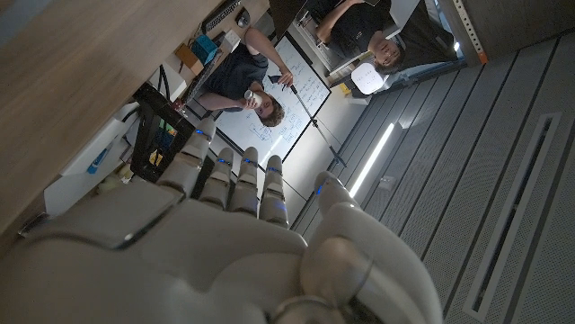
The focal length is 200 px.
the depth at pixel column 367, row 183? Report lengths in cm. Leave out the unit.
185.9

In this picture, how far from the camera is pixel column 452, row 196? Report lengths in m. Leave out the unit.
1.265

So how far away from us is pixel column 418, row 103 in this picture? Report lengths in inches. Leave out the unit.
81.4

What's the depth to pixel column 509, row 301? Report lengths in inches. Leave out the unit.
31.5

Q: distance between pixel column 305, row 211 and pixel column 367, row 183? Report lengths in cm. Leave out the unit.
86.4

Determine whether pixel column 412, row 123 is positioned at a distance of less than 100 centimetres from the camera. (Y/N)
N.

